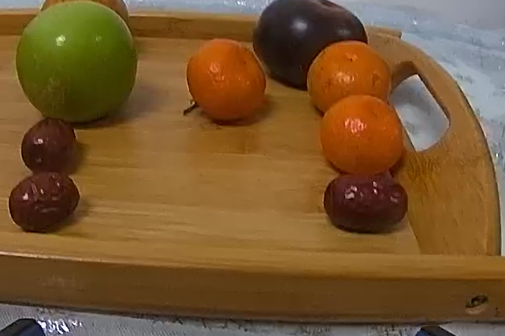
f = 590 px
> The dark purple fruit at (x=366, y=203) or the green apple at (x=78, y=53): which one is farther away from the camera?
The green apple.
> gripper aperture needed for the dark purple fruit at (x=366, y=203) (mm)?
About 21 mm.
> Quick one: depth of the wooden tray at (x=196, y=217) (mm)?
About 222 mm.
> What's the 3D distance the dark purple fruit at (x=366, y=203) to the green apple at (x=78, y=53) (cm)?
About 14.0 cm.
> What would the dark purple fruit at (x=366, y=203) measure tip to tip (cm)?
About 3.2 cm.
